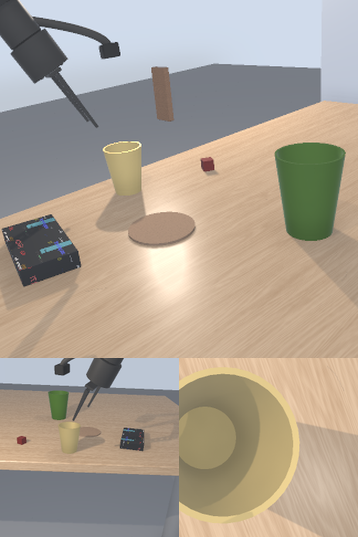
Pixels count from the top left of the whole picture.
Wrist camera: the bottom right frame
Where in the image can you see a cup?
[222, 445]

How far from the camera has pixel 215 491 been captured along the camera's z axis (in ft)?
0.606

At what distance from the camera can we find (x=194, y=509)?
150 millimetres

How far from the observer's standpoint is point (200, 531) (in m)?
0.235

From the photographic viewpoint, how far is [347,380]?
0.847ft

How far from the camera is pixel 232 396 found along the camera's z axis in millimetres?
188
